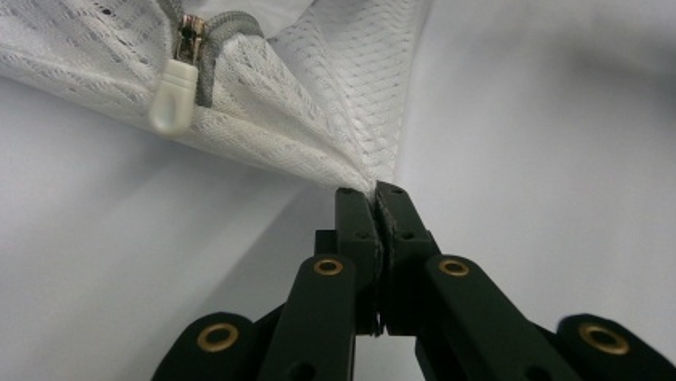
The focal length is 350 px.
From where the camera is, is pixel (192, 73) the more distant one compared to pixel (131, 237)? Answer in JSON.
Answer:
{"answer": false}
distance from camera to pixel (470, 159), in m? Answer in JSON.
Answer:
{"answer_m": 0.16}
I want the one farther from the camera, pixel (636, 137) or pixel (24, 246). Answer in JSON.
Answer:
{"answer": "pixel (636, 137)"}
Find the distance between pixel (123, 365) and the camera. Report lengths in m. Answer in JSON.
Answer:
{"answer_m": 0.10}
